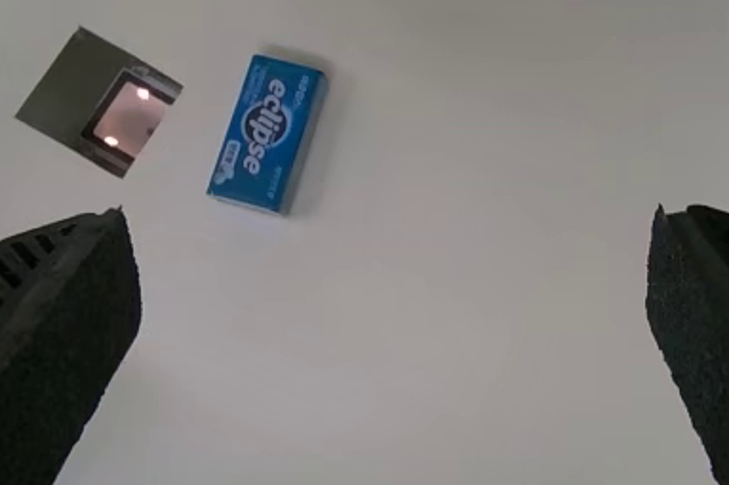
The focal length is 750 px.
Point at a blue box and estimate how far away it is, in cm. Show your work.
Position in the image: (265, 145)
Opposite edges: (245, 205), (293, 62)
Size in pixels = √((293 − 245)² + (205 − 62)²) = 151 px
True size ≈ 7.6 cm
Distance from the camera = focal length × true size / size in pixels = 750 × 7.6 / 151 = 37.7 cm
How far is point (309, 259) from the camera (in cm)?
38.6
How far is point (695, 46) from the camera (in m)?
0.415
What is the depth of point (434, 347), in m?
0.379
